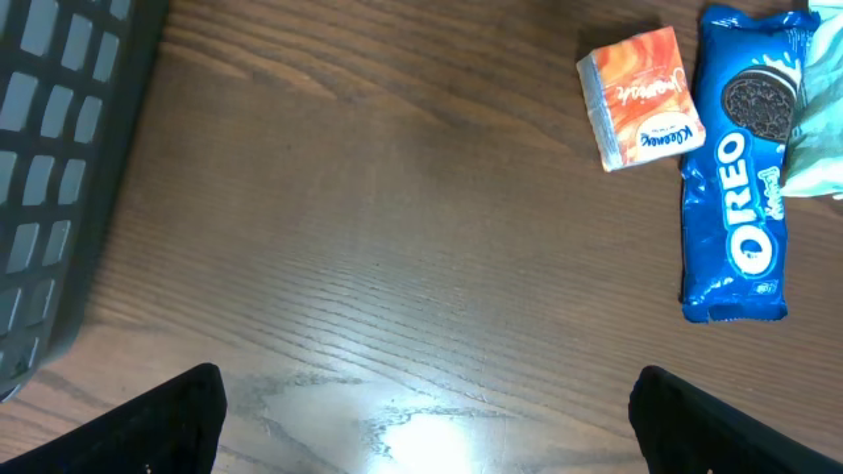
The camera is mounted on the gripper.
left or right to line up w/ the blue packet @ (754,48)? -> right
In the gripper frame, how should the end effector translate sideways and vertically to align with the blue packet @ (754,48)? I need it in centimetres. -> 19.2 cm to the right and 6.3 cm up
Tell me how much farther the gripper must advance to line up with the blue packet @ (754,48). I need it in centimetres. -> about 20.0 cm
